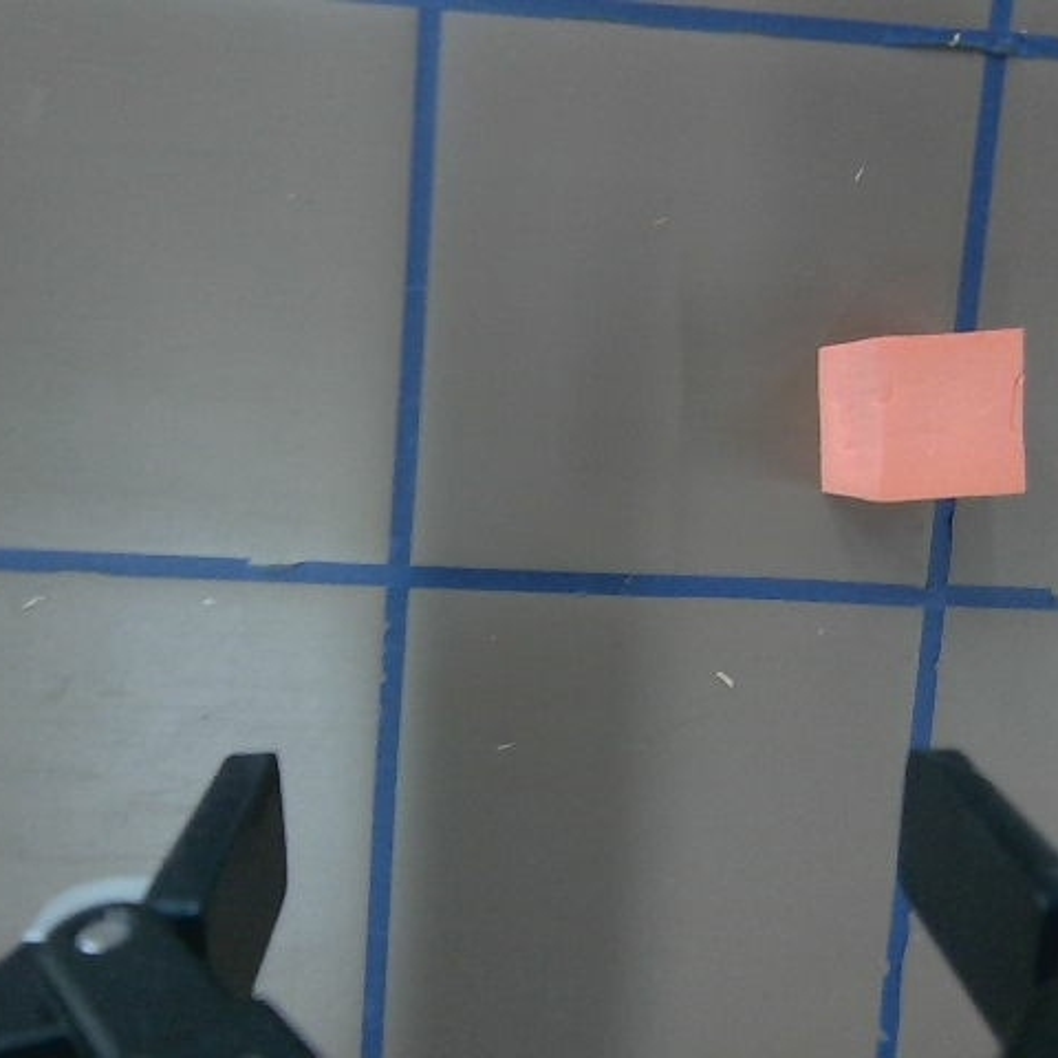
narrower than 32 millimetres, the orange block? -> no
